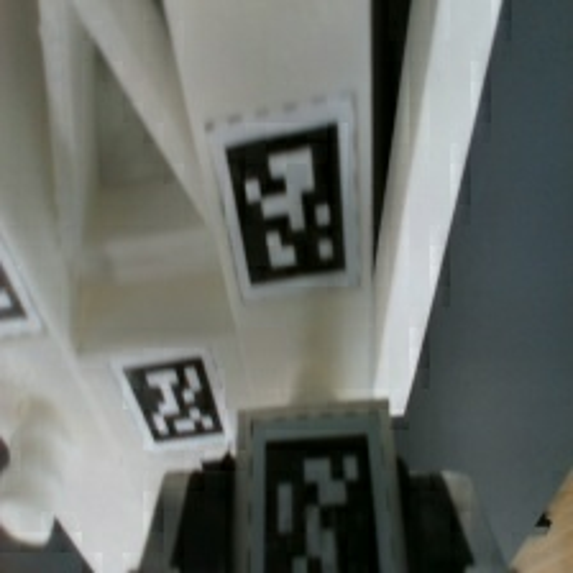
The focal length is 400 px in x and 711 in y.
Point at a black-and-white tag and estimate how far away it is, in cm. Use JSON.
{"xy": [287, 182], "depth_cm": 7.4}
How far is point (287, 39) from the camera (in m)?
0.06
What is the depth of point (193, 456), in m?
0.12
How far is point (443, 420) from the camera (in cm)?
29.0
